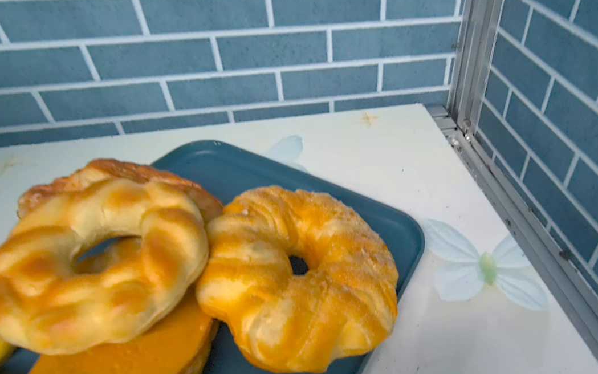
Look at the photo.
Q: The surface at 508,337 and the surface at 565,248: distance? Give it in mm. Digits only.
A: 164
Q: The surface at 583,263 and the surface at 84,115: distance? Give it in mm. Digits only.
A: 547
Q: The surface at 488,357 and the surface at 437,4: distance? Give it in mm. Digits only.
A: 374
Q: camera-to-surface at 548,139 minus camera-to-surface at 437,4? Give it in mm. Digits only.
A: -88
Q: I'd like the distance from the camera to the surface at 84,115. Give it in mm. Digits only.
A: 490
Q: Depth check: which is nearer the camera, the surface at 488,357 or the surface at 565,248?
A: surface at 488,357
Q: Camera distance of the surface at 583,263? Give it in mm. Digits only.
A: 320
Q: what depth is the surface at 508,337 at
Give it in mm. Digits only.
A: 241
